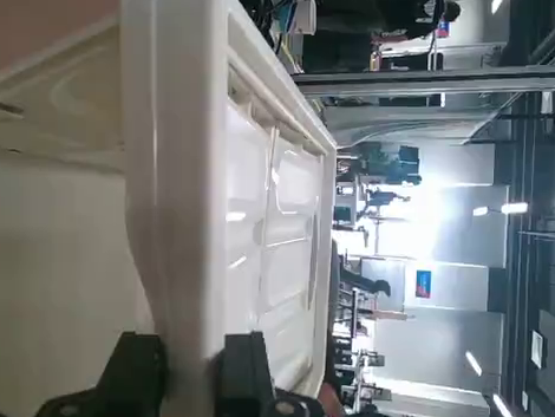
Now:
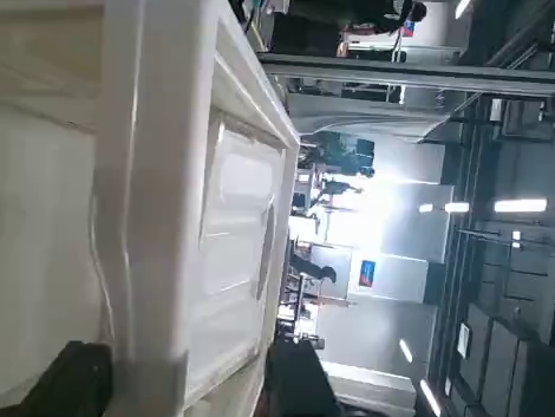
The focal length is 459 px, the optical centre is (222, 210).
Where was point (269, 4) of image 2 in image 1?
[296, 27]
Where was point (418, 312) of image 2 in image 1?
[483, 321]
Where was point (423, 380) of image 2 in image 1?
[495, 395]
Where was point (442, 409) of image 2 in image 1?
out of view
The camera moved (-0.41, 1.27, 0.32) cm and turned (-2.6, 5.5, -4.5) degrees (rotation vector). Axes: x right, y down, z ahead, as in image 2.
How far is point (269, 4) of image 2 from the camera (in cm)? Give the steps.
Match in image 1: (296, 27)
Lens distortion: small
Corrected for the turn = (296, 27) rotated by (2.6, -5.5, 4.5) degrees = (267, 10)
Disparity in y = 10 - 4 = 6 px, too small to triangulate
Estimated depth ≈ 94.9 cm
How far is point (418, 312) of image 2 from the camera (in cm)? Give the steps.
Match in image 1: (483, 321)
Lens distortion: small
Corrected for the turn = (483, 321) rotated by (2.6, -5.5, 4.5) degrees = (417, 312)
Disparity in x = 417 - 418 = -1 px, too small to triangulate
Estimated depth ≈ 674.9 cm
